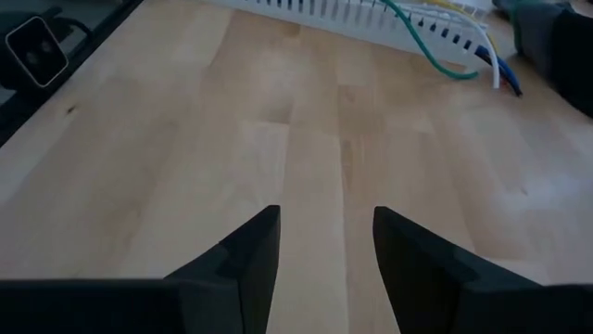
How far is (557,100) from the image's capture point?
1.049 feet

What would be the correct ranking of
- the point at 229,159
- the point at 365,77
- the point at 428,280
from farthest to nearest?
the point at 365,77 > the point at 229,159 > the point at 428,280

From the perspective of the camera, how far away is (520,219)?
21.7 centimetres

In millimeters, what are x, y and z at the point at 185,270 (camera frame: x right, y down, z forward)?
(-24, 22, 63)

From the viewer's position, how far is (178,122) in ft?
0.83

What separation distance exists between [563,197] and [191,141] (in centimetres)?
29.7

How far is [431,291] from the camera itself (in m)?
0.07

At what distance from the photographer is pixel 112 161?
0.727 ft

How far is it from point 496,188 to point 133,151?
282 mm

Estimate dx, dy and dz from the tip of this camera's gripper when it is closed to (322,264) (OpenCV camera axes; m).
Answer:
(0.004, 0.041, 0.075)

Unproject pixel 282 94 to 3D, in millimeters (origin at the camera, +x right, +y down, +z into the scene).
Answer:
(-16, -69, 290)

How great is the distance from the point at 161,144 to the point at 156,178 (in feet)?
0.11

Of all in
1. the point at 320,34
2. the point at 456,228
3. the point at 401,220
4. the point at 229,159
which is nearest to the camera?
the point at 401,220

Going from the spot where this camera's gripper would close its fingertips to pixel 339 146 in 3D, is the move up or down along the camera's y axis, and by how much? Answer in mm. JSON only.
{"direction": "up", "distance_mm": 36}

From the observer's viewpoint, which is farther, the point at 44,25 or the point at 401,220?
the point at 44,25

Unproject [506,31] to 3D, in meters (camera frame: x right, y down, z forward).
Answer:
(0.293, -0.191, 0.422)

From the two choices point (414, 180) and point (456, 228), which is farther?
point (414, 180)

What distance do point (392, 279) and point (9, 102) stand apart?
31.6 centimetres

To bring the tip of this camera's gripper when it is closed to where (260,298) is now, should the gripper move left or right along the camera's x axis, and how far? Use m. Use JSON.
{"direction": "left", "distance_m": 0.020}

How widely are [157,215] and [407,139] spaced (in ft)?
0.67

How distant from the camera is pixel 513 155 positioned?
259mm

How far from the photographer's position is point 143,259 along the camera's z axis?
0.582 feet

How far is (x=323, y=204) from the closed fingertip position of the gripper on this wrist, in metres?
0.10

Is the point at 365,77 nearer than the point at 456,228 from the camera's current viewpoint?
No

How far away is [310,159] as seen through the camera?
0.24 meters

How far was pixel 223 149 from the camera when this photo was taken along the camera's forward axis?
0.24m
